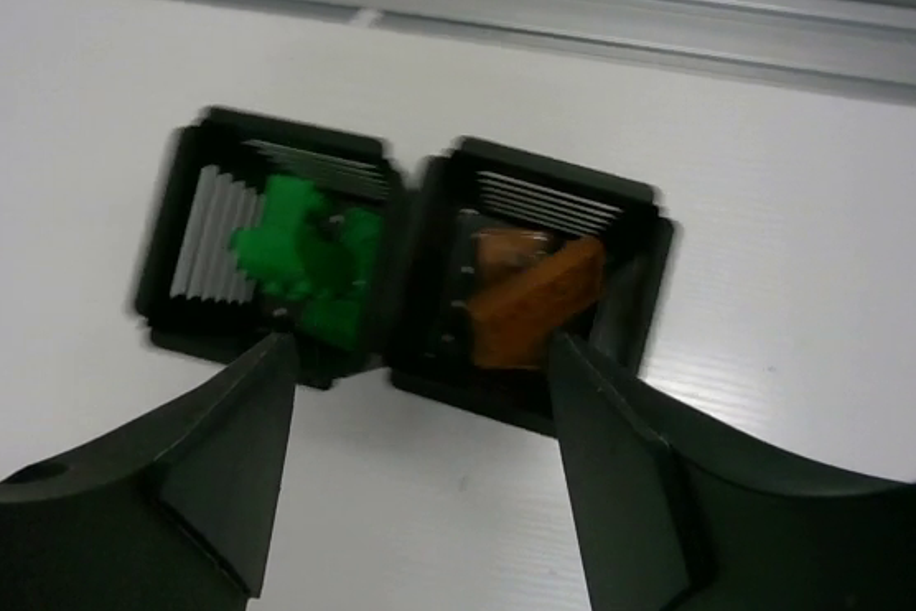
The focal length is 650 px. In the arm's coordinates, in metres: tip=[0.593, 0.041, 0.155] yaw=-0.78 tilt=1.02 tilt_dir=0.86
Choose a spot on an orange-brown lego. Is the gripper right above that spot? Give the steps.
Orange-brown lego: pixel (514, 313)
Where the gripper would land: (461, 353)
Offset right in the picture: about 0.024 m
Offset up in the picture: about 0.015 m
Picture right, in the arm's axes = (cos(yaw), sin(yaw)) = (cos(-0.78), sin(-0.78)) = (0.711, -0.703)
Picture up, in the arm's axes = (-sin(yaw), cos(yaw)) = (0.703, 0.711)
Move = offset right * picture right + offset up * picture up = 0.024 * (0.711, -0.703) + 0.015 * (0.703, 0.711) = (0.028, -0.006) m
Goal = tip + move = (0.593, 0.041) + (0.028, -0.006) = (0.621, 0.035) m
Length of the move = sqrt(0.028^2 + (-0.006)^2) = 0.029 m
Lined up (within 0.02 m)? 0.029 >= 0.02, so no
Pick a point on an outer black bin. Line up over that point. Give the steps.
Outer black bin: pixel (203, 312)
Where the gripper would land: (461, 353)
Offset right in the picture: about -0.099 m
Offset up in the picture: about 0.016 m
Picture right, in the arm's axes = (cos(yaw), sin(yaw)) = (cos(-0.78), sin(-0.78)) = (0.711, -0.703)
Picture up, in the arm's axes = (-sin(yaw), cos(yaw)) = (0.703, 0.711)
Move = offset right * picture right + offset up * picture up = -0.099 * (0.711, -0.703) + 0.016 * (0.703, 0.711) = (-0.059, 0.081) m
Goal = tip + move = (0.593, 0.041) + (-0.059, 0.081) = (0.534, 0.122) m
Length of the move = sqrt((-0.059)^2 + 0.081^2) = 0.100 m
Lined up already (within 0.02 m)? 0.100 >= 0.02, so no
